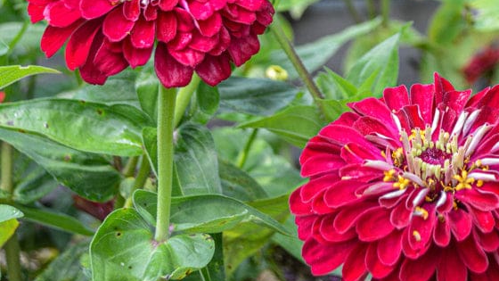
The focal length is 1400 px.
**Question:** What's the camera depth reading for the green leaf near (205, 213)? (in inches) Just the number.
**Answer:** 21.6

